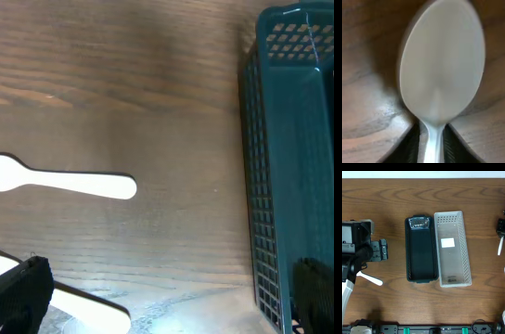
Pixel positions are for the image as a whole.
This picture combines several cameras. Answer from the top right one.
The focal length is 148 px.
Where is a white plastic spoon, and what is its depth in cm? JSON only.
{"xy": [440, 81], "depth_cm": 7.7}
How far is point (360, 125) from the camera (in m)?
0.094
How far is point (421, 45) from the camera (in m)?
0.069
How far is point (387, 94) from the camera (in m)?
0.083
